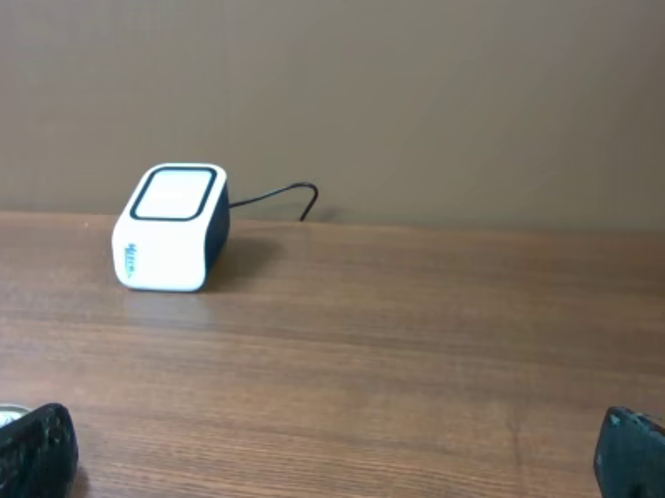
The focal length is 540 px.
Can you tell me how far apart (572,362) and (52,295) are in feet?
1.507

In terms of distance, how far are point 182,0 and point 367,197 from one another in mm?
299

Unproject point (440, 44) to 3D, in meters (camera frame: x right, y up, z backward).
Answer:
(0.114, 0.215, -0.558)

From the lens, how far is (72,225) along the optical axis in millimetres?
658

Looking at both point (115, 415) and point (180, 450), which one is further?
point (115, 415)

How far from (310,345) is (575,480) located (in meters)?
0.206

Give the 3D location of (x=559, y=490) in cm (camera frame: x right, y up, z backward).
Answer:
(12.8, -13.6, -30.6)

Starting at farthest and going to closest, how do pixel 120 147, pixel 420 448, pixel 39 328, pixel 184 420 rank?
pixel 120 147 > pixel 39 328 > pixel 184 420 > pixel 420 448

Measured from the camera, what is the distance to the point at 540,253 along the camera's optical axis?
566 mm

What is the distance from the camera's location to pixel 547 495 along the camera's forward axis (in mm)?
304

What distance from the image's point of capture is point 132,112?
64.0 centimetres

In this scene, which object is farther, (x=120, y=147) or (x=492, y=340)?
(x=120, y=147)

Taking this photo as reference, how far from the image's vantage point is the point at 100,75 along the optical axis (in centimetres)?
62.6

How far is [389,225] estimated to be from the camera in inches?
25.02

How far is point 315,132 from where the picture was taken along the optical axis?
0.619 m

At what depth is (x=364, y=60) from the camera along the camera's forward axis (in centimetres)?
57.6

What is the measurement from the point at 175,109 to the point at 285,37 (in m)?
0.157

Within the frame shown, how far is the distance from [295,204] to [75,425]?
0.370 m

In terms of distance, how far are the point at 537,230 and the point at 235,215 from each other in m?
0.363

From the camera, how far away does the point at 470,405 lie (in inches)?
14.52

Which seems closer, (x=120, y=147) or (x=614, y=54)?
(x=614, y=54)

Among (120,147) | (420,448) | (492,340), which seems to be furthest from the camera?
(120,147)

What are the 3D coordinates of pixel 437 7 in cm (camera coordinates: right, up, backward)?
(10.7, 24.7, -54.2)
